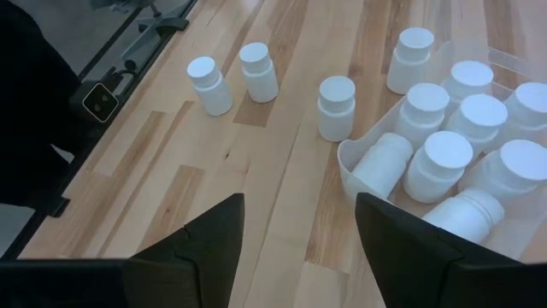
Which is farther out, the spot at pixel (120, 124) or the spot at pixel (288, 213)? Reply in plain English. The spot at pixel (120, 124) is deeper.
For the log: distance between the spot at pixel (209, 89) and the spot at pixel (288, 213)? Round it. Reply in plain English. Around 18 cm, point to point.
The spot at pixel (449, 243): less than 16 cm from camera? Yes
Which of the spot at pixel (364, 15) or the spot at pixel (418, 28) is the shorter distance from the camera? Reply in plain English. The spot at pixel (418, 28) is closer.
